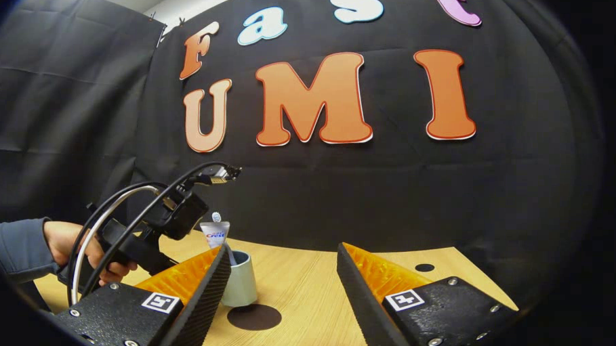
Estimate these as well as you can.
(1) Does the spot at (x=188, y=34) sit beyond the 190 centimetres mark from the camera?
Solution: No.
(2) How long would a straight line from the spot at (x=188, y=34) to the spot at (x=332, y=138) be? (Unit: cm)
Solution: Approx. 109.4 centimetres.
(3) Would you say the spot at (x=332, y=138) lies more than 30 centimetres from where the camera is?
Solution: Yes.
(4) Quick one: the spot at (x=154, y=49) nearer the lens than the spot at (x=309, y=315)?
Solution: No.
(5) dist the spot at (x=461, y=191) to the spot at (x=188, y=16)? (Unit: cm)
Solution: Approx. 174.1 centimetres.
